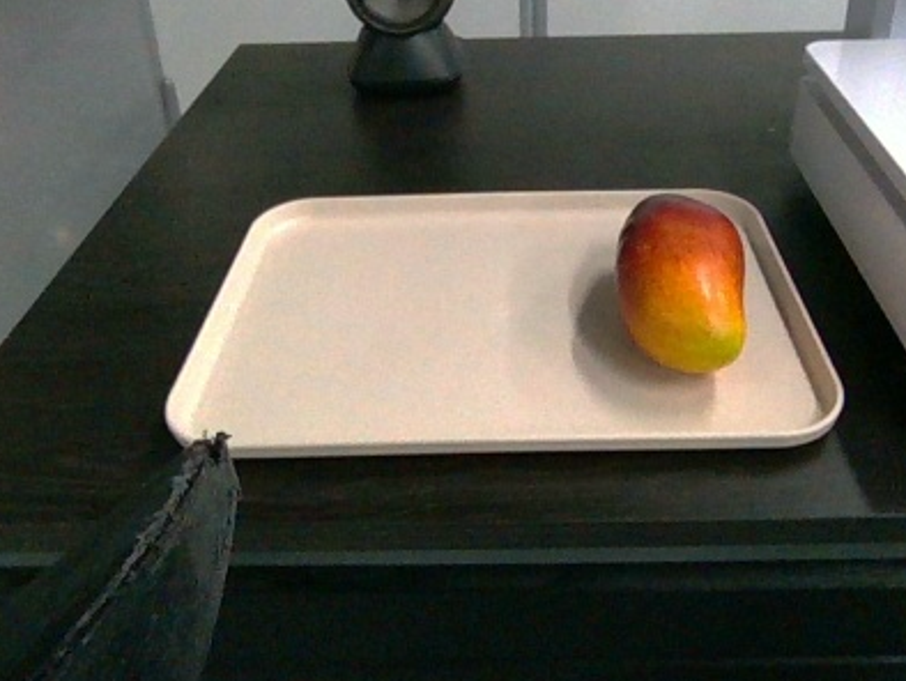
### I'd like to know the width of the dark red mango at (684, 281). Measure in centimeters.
Just about 5.8 centimeters.

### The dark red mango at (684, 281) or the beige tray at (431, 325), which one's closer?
The dark red mango, I think.

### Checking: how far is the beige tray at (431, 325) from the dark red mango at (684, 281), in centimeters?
I get 13.8 centimeters.

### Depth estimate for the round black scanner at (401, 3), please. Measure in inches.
About 29.0 inches.

